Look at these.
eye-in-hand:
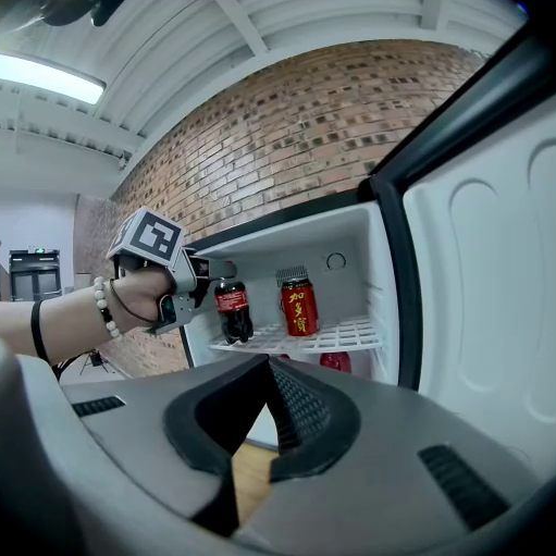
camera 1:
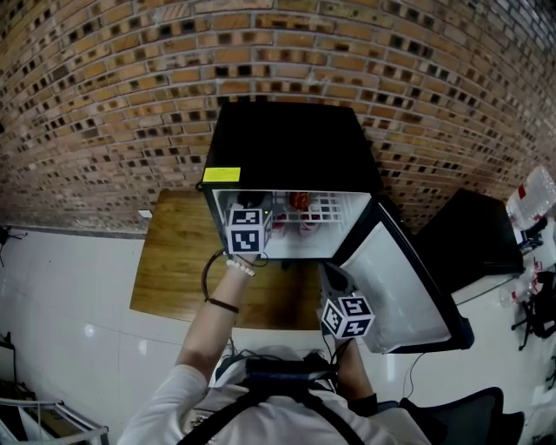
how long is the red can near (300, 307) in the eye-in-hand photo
About 11 centimetres

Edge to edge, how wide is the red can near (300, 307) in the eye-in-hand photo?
About 6 centimetres

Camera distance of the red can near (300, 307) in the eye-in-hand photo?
About 30 centimetres

